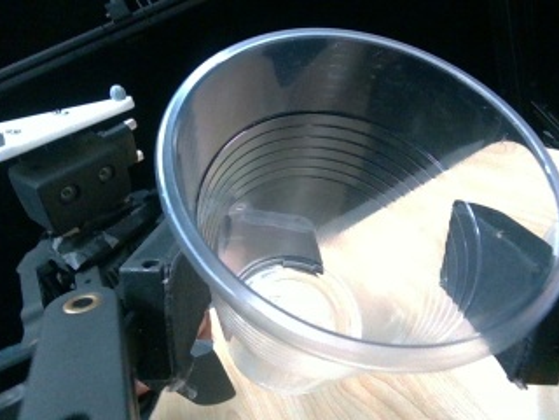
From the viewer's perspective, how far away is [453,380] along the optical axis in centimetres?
27.4

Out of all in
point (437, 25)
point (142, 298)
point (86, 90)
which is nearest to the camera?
point (142, 298)

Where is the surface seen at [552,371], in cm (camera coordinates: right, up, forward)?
(5.6, -3.3, 7.5)

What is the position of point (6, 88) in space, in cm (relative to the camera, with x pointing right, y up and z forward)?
(-49.7, 22.1, 70.7)

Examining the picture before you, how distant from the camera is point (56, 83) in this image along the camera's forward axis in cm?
73.7

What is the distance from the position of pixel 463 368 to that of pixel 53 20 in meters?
0.879

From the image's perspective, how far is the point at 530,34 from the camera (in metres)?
1.106

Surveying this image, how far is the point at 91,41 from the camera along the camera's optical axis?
744mm

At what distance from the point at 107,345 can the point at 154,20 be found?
84.4 cm

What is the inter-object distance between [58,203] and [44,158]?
21 mm

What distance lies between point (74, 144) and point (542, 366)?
0.194 metres

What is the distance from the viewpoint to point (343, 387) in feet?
1.006

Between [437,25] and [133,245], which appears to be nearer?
[133,245]

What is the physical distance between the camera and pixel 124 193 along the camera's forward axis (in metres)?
0.199

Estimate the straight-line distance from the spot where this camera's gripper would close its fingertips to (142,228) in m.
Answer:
0.115

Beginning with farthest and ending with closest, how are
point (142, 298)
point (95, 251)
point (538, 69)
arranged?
point (538, 69) > point (95, 251) > point (142, 298)

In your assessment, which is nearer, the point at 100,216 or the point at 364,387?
the point at 100,216

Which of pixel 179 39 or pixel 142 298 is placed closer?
pixel 142 298

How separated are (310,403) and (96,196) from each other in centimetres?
23.2

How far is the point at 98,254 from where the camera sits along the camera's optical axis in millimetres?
176

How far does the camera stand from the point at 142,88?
799mm

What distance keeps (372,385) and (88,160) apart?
25.8 cm

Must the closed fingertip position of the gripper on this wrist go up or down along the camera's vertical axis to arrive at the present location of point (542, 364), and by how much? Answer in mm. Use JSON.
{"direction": "down", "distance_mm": 25}

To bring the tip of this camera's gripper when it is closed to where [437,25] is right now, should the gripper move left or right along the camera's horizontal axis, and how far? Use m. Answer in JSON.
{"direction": "right", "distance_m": 0.433}

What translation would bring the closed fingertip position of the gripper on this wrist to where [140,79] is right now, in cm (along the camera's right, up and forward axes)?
(-29.9, 27.5, 68.0)

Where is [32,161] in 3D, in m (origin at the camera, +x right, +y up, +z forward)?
(-0.109, 0.021, 0.171)

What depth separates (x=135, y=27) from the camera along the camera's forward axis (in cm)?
75.7
